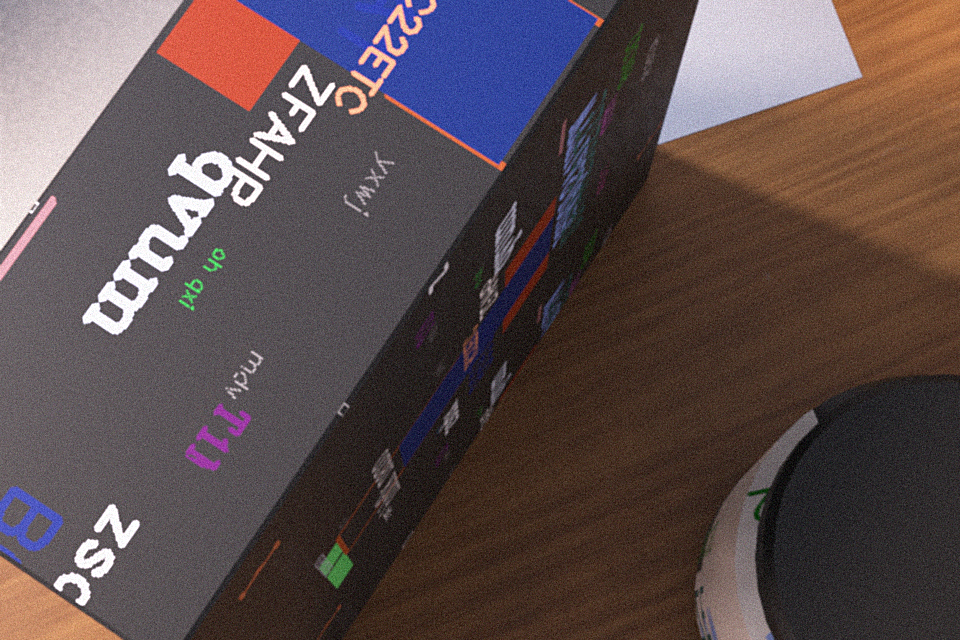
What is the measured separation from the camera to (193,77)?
0.995 ft

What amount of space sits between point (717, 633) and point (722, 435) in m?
0.065

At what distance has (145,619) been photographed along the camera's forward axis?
0.285 m

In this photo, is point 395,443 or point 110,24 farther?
point 110,24

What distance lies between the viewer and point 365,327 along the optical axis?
295 mm

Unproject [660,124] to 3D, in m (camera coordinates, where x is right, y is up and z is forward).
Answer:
(0.043, 0.047, 0.466)

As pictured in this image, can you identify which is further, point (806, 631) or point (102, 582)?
point (806, 631)

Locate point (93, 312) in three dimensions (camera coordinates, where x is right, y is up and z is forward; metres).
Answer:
(-0.059, 0.001, 0.295)

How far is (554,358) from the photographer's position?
50.7 cm

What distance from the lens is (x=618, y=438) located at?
1.648 feet

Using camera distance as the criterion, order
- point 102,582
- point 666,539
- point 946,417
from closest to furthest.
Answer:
1. point 102,582
2. point 946,417
3. point 666,539

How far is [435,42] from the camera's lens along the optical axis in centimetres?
30.4

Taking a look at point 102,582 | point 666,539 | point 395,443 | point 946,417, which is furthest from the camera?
point 666,539

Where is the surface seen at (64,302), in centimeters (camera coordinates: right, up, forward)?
(-6.3, 0.3, 29.5)

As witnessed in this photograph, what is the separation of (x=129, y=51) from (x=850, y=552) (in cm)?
24.6

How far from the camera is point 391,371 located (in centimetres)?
31.1

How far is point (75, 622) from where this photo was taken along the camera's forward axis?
0.492 meters

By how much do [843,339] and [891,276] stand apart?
2.2 centimetres

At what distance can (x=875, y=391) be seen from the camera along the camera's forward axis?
0.399m

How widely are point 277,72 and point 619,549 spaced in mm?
226

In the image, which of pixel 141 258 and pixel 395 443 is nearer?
pixel 141 258

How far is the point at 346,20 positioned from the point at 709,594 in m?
0.204

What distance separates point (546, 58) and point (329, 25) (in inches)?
1.36
